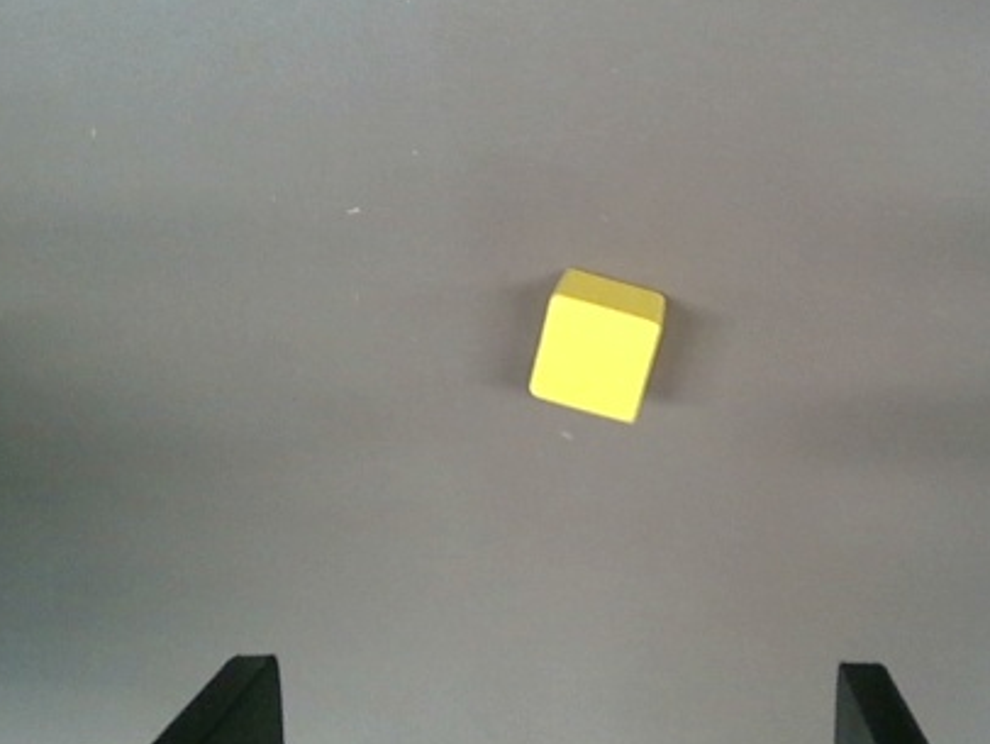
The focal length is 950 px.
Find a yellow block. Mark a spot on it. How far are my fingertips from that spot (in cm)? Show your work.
Where the fingertips would meet: at (568, 686), depth ≈ 16.4 cm
Yellow block: at (605, 325), depth ≈ 41.3 cm
Ahead = object depth − fingertip depth = 41.3 − 16.4 = 24.9 cm
Right of the fingertips ≈ 0.0 cm
Down from the fingertips ≈ -6.7 cm
Distance = √(ahead² + right² + down²) = √(24.9² + 0.0² + (-6.7)²) = 25.8 cm
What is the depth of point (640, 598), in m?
0.510
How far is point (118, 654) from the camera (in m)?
0.550
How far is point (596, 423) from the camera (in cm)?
47.8
